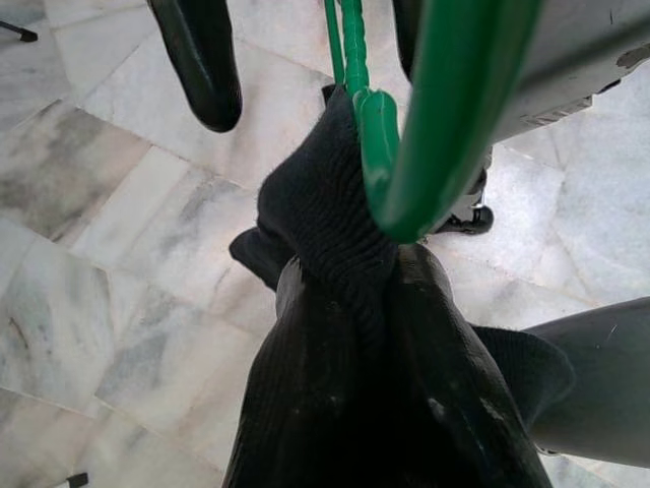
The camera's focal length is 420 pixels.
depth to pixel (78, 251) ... 94.4cm.
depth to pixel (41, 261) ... 95.2cm.
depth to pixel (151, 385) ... 87.4cm.
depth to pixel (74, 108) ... 100.5cm.
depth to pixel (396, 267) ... 6.9cm.
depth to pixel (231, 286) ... 88.5cm.
